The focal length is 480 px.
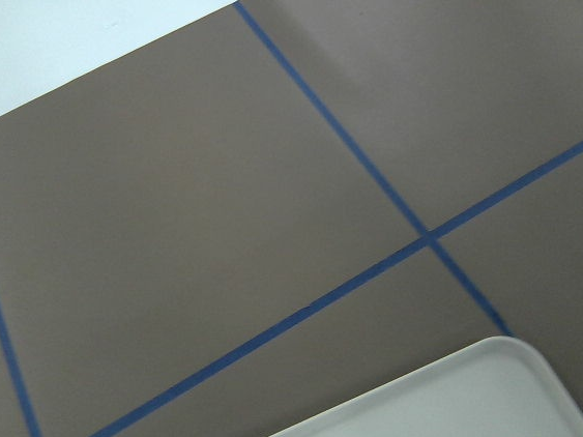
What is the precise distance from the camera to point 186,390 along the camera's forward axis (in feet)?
1.39

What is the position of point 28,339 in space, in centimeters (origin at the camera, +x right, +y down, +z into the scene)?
(-25.2, 11.6, 45.5)

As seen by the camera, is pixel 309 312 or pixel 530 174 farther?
pixel 530 174

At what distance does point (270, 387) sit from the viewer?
41.7cm

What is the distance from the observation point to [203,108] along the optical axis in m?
0.55

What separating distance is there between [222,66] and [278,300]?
298mm

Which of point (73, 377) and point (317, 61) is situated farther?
point (317, 61)

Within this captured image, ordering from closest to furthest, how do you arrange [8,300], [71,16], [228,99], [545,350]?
[545,350], [8,300], [228,99], [71,16]

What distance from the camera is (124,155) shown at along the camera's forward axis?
53.4 centimetres

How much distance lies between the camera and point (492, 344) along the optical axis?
0.41 meters

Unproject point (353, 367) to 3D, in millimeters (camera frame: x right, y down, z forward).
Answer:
(53, 128, 418)

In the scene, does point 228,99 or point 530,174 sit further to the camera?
point 228,99

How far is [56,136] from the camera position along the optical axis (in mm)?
555

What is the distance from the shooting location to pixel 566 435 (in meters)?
0.38

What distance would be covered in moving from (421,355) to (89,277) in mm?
324

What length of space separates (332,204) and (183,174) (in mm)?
164

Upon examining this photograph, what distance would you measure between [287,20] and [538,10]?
0.30 m

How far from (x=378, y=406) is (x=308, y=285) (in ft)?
0.39

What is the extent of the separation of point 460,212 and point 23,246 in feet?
1.46

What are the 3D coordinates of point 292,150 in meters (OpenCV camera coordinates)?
(0.001, -0.073, 0.517)

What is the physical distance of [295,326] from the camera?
17.19 inches

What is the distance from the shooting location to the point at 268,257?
18.43 inches

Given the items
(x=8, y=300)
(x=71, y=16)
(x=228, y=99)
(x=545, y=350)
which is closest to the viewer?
(x=545, y=350)
